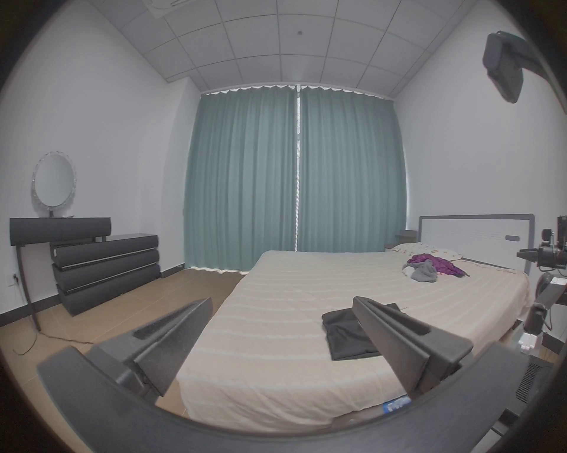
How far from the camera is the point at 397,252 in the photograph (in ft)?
5.066

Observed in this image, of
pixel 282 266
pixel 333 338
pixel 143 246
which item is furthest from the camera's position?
pixel 143 246

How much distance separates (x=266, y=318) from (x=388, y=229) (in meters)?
2.191

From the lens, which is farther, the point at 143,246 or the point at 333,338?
the point at 143,246

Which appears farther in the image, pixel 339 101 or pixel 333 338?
pixel 339 101

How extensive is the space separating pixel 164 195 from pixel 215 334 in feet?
6.362

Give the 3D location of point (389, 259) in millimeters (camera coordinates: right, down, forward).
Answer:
(1016, 311, 1263)

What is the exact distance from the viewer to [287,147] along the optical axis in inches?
76.07

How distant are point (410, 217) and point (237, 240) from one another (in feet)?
8.186

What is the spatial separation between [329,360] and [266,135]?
2325 millimetres

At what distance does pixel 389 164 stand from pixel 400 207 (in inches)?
26.43

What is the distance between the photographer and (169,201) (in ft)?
5.644

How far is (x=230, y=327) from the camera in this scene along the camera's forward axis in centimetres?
40.3

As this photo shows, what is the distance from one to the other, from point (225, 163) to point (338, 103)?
6.377 ft

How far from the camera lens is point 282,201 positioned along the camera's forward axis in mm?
1975

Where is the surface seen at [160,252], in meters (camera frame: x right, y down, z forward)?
(-1.531, 0.321, 1.579)

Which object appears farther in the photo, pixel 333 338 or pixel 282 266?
pixel 282 266

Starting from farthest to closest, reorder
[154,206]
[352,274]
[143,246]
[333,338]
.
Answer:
[154,206] → [143,246] → [352,274] → [333,338]

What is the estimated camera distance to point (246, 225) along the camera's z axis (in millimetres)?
2008

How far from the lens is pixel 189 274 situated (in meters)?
1.873

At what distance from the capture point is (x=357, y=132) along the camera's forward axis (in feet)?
6.172

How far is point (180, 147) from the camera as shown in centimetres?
177.9

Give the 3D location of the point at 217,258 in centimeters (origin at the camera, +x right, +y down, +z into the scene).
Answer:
(-92.3, 45.2, 204.2)
